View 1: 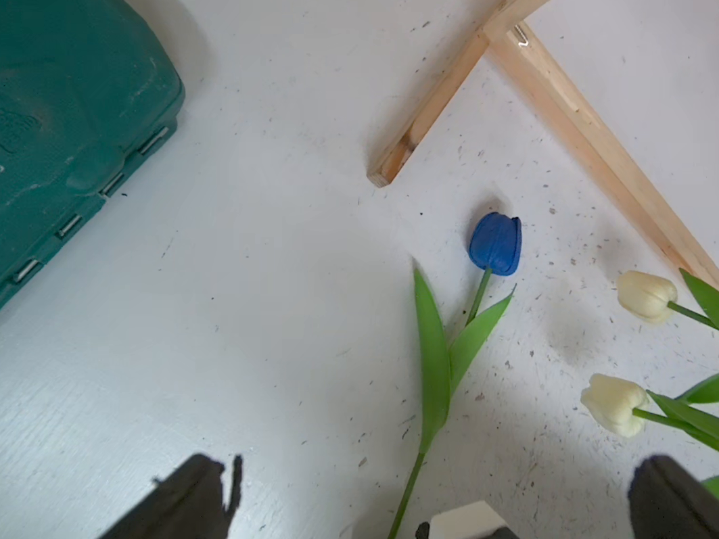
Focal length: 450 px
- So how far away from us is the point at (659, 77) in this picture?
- 38.3 centimeters
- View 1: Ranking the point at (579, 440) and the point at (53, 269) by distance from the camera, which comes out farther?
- the point at (579, 440)
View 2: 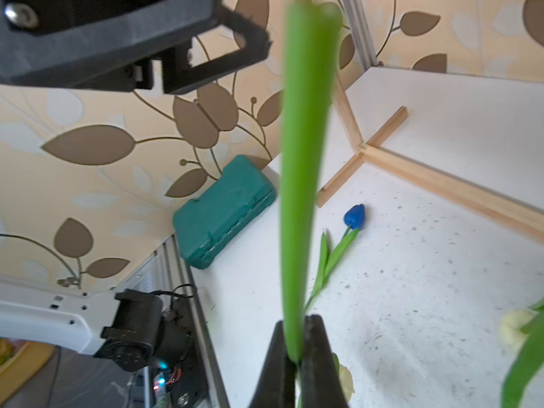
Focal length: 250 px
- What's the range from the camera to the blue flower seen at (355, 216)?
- 41.0 centimeters
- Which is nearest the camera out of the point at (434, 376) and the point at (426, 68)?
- the point at (434, 376)
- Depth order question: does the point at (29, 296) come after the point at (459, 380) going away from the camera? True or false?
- true
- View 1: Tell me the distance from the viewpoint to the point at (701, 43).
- 39.8 centimeters
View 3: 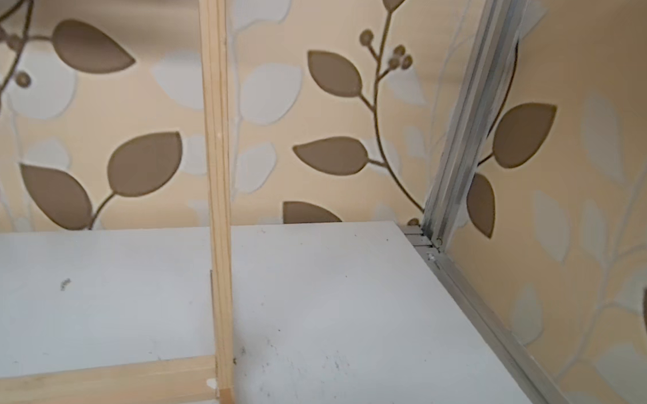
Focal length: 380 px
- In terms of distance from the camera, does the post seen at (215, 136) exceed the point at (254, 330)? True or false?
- false
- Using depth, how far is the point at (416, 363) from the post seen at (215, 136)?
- 29.5 centimeters
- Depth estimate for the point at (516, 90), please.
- 50.5 centimeters
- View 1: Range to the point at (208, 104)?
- 27.2 centimeters
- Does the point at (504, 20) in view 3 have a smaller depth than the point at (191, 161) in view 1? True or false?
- false
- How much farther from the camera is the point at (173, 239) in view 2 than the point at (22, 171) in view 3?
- 31.2 centimeters
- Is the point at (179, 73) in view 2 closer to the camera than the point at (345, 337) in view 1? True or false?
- true
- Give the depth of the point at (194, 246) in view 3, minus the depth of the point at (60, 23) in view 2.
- 39.3 centimeters
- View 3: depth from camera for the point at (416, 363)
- 37.7 centimeters
